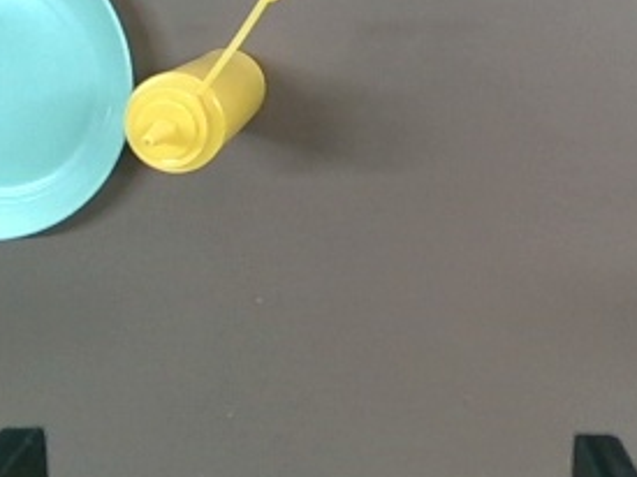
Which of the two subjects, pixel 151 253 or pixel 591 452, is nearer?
pixel 591 452

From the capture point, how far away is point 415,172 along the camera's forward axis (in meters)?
0.555

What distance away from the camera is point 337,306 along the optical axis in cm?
58.7

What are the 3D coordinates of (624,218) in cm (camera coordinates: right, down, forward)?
(19.0, -1.2, 54.9)

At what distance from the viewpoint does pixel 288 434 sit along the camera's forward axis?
2.024 feet

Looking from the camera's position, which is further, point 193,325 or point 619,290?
point 193,325

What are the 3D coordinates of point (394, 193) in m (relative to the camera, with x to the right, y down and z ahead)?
(0.048, -0.029, 0.561)

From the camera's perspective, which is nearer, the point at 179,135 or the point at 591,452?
the point at 591,452

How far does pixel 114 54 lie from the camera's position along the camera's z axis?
21.18 inches

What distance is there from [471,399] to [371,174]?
163 mm

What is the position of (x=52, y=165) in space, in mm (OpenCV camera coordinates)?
(-166, -47, 571)

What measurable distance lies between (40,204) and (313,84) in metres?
0.185

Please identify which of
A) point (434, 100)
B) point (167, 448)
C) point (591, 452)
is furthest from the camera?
point (167, 448)

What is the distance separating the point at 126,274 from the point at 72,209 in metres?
0.061

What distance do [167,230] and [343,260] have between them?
0.114 m

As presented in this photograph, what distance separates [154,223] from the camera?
23.03 inches

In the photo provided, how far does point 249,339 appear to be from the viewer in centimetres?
60.1

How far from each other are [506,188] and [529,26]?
3.97 inches

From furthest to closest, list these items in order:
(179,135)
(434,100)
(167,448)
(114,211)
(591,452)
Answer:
(167,448) > (114,211) > (434,100) > (179,135) > (591,452)

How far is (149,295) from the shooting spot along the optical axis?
1.966 ft

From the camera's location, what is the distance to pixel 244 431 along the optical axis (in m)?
0.620

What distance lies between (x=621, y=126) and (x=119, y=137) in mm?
305

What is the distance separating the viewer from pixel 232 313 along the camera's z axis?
1.957 feet
